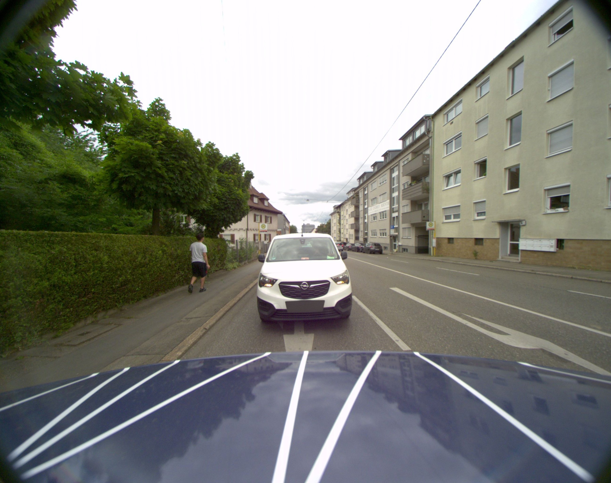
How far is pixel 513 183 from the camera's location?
14231mm

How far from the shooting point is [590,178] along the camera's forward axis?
953cm

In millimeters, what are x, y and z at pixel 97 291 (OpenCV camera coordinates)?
(-3813, 871, 3919)

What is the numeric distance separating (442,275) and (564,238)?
6.73 metres

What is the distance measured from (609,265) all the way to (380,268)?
9.15 meters

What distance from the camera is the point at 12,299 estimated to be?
108 inches

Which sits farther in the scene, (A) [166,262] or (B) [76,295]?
(A) [166,262]

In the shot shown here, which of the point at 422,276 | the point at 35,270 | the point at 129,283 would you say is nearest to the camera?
the point at 35,270

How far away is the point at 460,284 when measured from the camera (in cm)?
776

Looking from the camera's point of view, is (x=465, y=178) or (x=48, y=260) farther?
(x=465, y=178)

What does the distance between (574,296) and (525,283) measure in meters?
1.93

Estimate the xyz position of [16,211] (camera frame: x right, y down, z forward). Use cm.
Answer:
(-991, -110, 733)

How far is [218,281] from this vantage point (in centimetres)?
880

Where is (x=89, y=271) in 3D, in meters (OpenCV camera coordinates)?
(-3.78, 0.48, 3.73)

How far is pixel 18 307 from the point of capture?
280 cm

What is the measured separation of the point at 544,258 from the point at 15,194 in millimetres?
22342

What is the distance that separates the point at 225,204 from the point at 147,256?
15.5 ft

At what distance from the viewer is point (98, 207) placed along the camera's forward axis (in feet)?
29.4

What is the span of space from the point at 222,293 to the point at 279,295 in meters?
4.15

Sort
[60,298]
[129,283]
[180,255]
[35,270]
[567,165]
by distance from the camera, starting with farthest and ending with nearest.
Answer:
[567,165] → [180,255] → [129,283] → [60,298] → [35,270]

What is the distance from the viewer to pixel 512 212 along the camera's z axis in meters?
13.1

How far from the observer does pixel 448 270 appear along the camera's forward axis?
11.8 m

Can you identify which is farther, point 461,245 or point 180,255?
point 461,245
